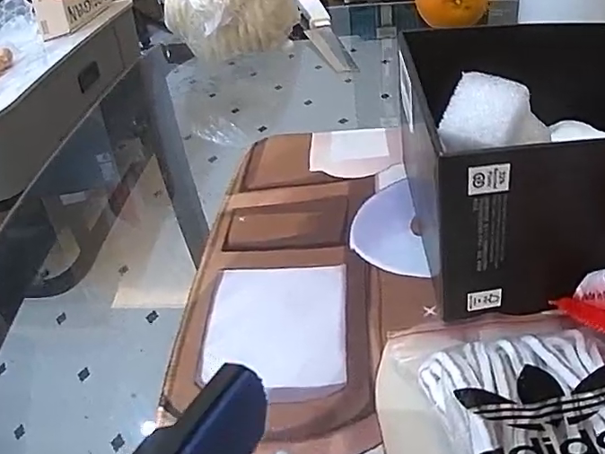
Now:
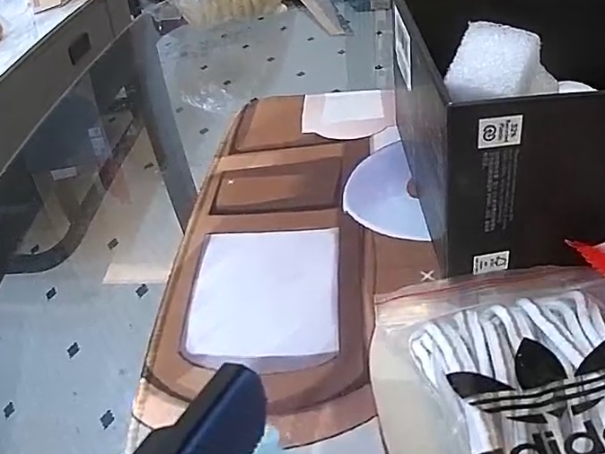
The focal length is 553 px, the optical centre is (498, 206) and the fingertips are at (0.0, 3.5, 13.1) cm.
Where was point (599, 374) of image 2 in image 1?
[593, 393]
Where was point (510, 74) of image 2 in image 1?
[498, 123]
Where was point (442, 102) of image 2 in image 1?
[434, 151]
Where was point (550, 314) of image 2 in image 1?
[551, 347]
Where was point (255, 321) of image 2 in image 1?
[267, 352]
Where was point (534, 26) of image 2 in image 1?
[525, 75]
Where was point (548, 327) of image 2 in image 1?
[549, 356]
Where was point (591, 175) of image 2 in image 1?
[579, 217]
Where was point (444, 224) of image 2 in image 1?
[439, 264]
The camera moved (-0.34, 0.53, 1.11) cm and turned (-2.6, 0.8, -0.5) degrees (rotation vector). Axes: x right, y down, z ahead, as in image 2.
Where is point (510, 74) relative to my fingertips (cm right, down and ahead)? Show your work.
Match in image 1: (498, 123)
Lens distortion: too large to triangulate
Depth by eye: about 15.8 cm
Right of the camera = (x - centre x) * depth / focal length = (510 - 498) * 15.8 / 553 = 0.3 cm
Down from the camera = (y - centre y) * depth / focal length = (74 - 206) * 15.8 / 553 = -3.8 cm
From the fingertips = (right, down, depth) - fingertips = (0.3, -3.8, 15.8) - (0.0, 3.5, 13.1) = (0.3, -7.3, 2.7) cm
Would the fingertips close on that exact spot? no
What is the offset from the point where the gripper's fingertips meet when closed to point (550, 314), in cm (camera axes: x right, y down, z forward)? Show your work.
Match in image 1: (551, 347)
Lens distortion: small
With the camera's turn undone = (551, 347) rotated by (2.6, -0.8, 0.5) degrees = (542, 321)
Disparity in x = 542 - 550 = -8 px, too small to triangulate
Depth by eye: about 15.0 cm
Right of the camera = (x - centre x) * depth / focal length = (550 - 498) * 15.0 / 553 = 1.4 cm
Down from the camera = (y - centre y) * depth / focal length = (314 - 206) * 15.0 / 553 = 2.9 cm
From the fingertips = (right, down, depth) - fingertips = (1.4, 2.9, 15.0) - (0.0, 3.5, 13.1) = (1.4, -0.6, 1.9) cm
Would the fingertips close on that exact spot? no
